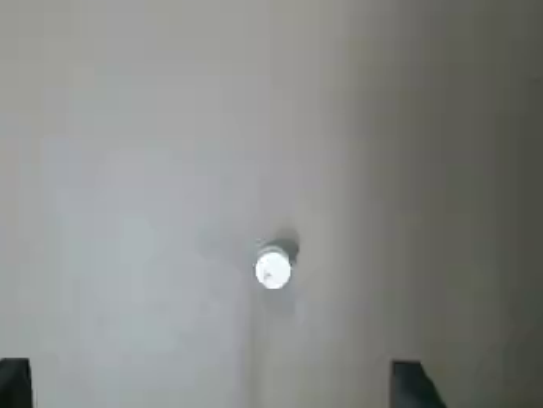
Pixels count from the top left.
Q1. How far away from the viewer does point (140,287) sit? [cm]
A1. 63.8 centimeters

Q2. Report the depth value at the vitamin box at (275,267). [cm]
A2. 58.3 centimeters

Q3. Report the depth value at point (170,8). [cm]
A3. 59.4 centimeters

Q4. What is the distance between the camera and point (156,220)? [cm]
A4. 62.7 centimeters

Q5. What is the distance between the camera and point (162,99)? [cm]
A5. 60.8 centimeters

Q6. How long would a straight line from the vitamin box at (275,267) to point (328,228) be? [cm]
A6. 8.1 centimeters

Q7. Camera-to-point (162,393) range? [cm]
A7. 65.7 centimeters

